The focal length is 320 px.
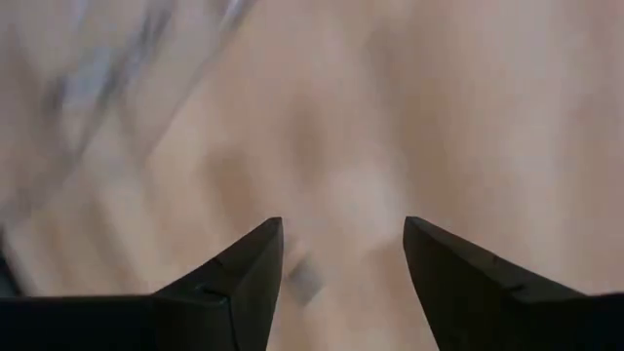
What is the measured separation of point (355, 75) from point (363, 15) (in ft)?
0.128

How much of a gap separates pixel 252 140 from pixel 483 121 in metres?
0.163

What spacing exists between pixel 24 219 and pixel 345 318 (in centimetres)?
27.3

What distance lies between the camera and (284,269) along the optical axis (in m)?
0.249

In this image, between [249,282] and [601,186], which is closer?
[249,282]

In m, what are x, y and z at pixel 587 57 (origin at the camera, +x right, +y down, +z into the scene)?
(0.176, -0.078, 0.205)

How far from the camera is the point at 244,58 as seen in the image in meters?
0.220

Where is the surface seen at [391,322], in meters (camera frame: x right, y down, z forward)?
(0.058, 0.117, 0.253)

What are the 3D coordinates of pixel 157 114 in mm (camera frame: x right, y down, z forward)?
(-118, -45, 231)

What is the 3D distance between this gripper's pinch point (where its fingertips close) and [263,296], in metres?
0.040

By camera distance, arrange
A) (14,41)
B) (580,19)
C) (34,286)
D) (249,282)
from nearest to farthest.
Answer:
(249,282)
(580,19)
(14,41)
(34,286)

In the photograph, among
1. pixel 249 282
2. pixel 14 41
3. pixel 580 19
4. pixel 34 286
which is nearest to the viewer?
pixel 249 282

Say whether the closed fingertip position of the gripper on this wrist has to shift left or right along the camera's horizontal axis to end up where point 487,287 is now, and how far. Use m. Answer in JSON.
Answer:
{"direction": "right", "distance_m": 0.023}

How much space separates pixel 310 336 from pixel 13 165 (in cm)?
27.3

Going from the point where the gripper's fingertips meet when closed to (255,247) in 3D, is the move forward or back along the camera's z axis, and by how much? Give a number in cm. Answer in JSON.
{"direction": "back", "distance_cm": 3.0}

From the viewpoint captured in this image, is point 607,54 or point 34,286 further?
point 34,286

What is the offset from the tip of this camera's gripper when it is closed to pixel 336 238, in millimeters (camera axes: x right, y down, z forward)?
(3, 29, 132)

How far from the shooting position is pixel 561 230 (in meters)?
0.229

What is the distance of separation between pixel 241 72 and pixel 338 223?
0.130 m

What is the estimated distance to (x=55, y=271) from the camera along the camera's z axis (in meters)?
0.264

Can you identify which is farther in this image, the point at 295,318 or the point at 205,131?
the point at 295,318

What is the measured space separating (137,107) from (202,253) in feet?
0.397

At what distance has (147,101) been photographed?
23.0cm

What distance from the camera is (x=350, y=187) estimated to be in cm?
23.3

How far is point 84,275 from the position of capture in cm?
26.3

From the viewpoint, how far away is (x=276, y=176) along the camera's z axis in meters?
0.235

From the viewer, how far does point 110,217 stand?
25.1cm
